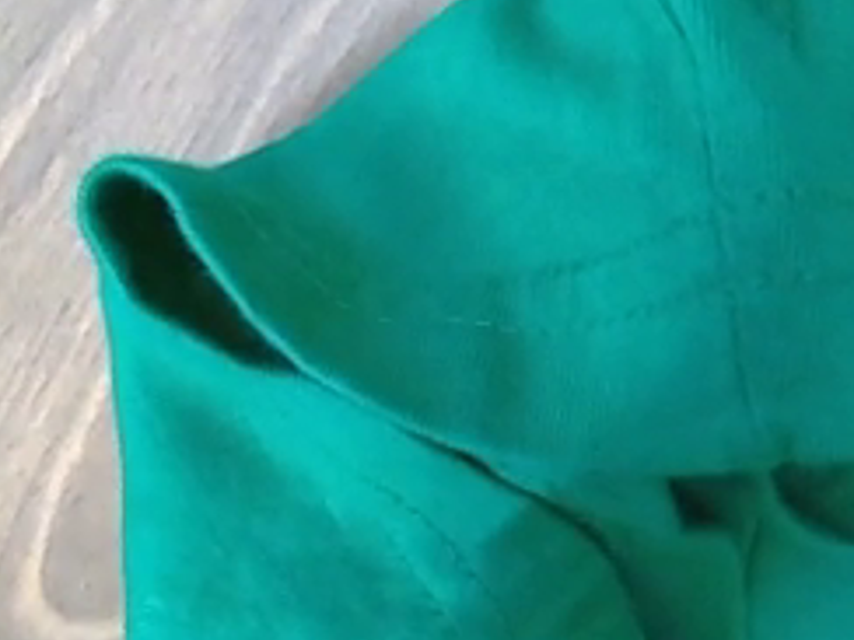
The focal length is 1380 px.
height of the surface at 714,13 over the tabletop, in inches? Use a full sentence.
The surface at 714,13 is 1.0 in above the tabletop.
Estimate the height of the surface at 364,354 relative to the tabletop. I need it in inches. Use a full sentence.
Relative to the tabletop, the height of the surface at 364,354 is 1.6 in.
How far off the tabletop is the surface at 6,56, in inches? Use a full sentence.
The surface at 6,56 is 0.0 in above the tabletop.
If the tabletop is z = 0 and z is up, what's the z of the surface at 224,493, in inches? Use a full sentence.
Relative to the tabletop, the height of the surface at 224,493 is 1.1 in.
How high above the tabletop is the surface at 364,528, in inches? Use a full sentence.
Relative to the tabletop, the height of the surface at 364,528 is 0.9 in.
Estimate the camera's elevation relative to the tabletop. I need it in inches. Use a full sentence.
The lens's height over the tabletop is 5.5 in.
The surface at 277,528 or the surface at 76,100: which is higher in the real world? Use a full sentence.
The one that's higher is the surface at 277,528.
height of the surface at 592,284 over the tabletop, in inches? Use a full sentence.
Measured up from the tabletop, the surface at 592,284 is at 1.2 in.
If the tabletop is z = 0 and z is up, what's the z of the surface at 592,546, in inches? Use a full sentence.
The surface at 592,546 is 0.7 in above the tabletop.
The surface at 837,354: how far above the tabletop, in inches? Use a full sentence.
Relative to the tabletop, the height of the surface at 837,354 is 1.2 in.
